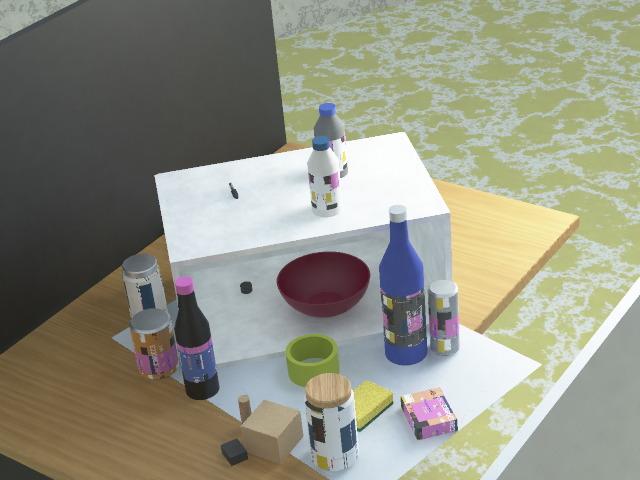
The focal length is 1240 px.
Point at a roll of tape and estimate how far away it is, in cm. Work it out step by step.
Location: (311, 350)
Opposite edges: (287, 362), (338, 356)
Apparent size = √((338 − 287)² + (362 − 356)²) = 51 px
True size ≈ 8.9 cm
Depth = focal length × true size / apparent size = 1240 × 8.9 / 51 = 216.4 cm
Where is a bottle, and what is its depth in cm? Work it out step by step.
Location: (402, 295)
Opposite edges: (380, 286), (423, 284)
Apparent size = √((423 − 380)² + (286 − 284)²) = 43 px
True size ≈ 7.3 cm
Depth = focal length × true size / apparent size = 1240 × 7.3 / 43 = 210.5 cm
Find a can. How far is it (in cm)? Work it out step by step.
Location: (154, 343)
Opposite edges: (147, 309), (161, 378)
Apparent size = √((161 − 147)² + (378 − 309)²) = 70 px
True size ≈ 12.7 cm
Depth = focal length × true size / apparent size = 1240 × 12.7 / 70 = 225.0 cm
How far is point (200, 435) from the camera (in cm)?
209.2
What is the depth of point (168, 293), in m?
2.455
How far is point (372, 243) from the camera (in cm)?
252.1
